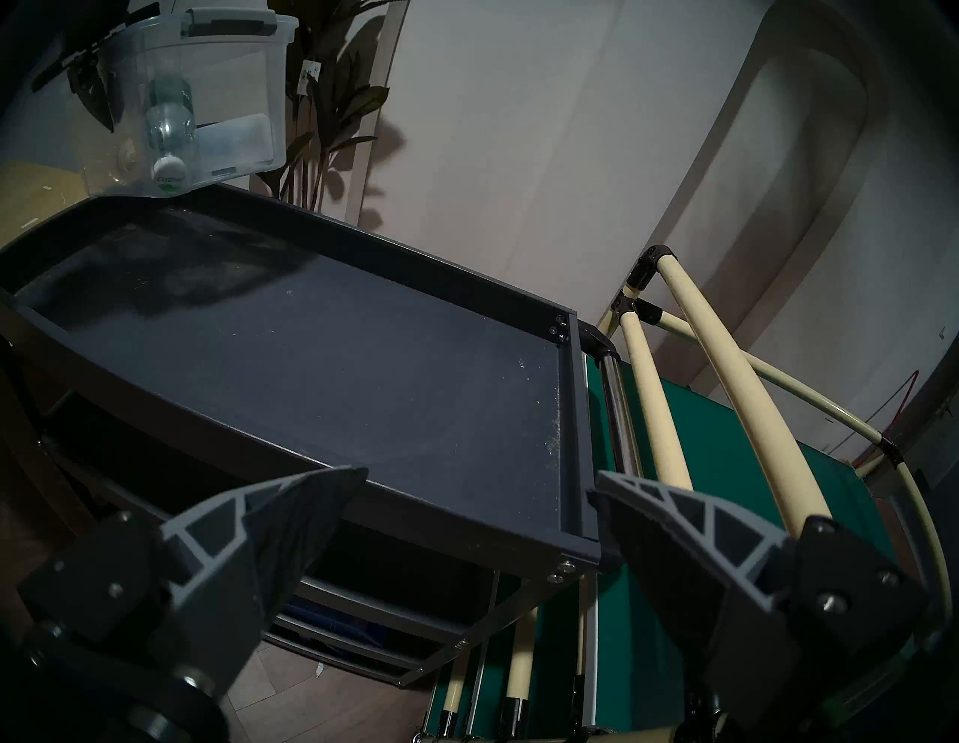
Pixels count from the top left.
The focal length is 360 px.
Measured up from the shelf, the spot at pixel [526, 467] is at zero millimetres.
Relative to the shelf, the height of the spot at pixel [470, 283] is thirty-eight millimetres.
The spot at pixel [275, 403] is zero millimetres above the shelf.
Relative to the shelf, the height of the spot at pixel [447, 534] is twenty-five millimetres.
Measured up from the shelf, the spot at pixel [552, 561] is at thirty-four millimetres.
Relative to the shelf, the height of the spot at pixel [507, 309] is twenty-three millimetres.
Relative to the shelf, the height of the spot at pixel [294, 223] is thirty-five millimetres.
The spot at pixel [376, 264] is eighteen millimetres above the shelf.
